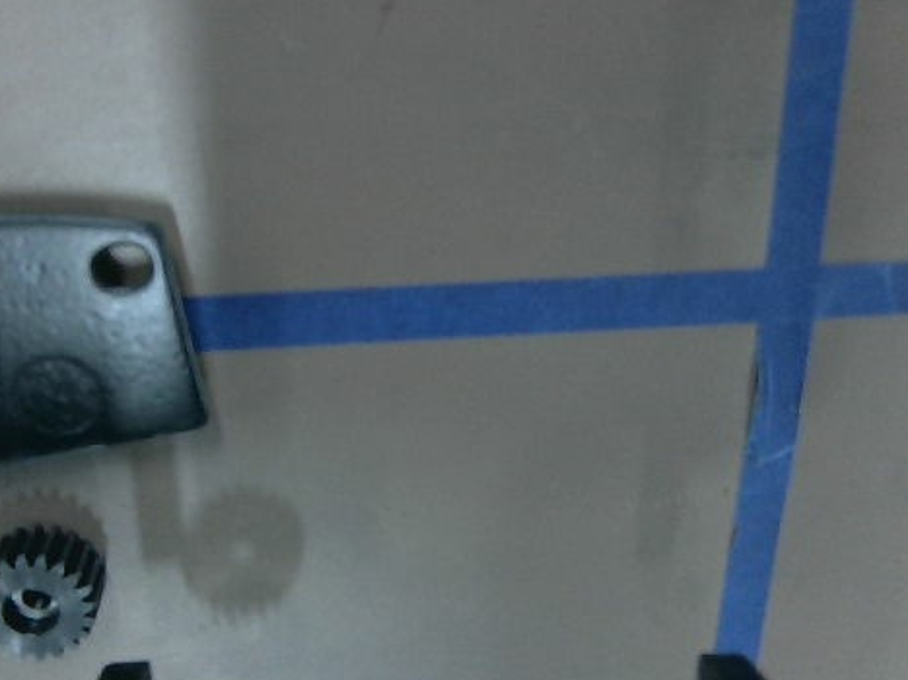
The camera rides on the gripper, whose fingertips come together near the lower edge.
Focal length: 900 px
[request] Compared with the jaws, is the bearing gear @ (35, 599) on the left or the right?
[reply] left
